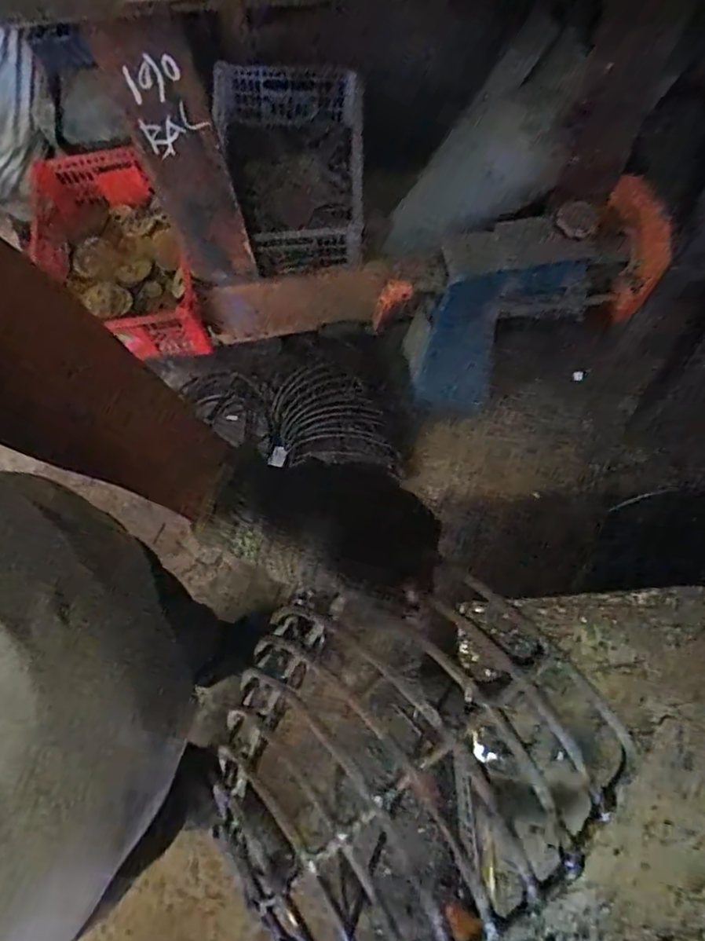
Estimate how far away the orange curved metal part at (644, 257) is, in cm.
95.9
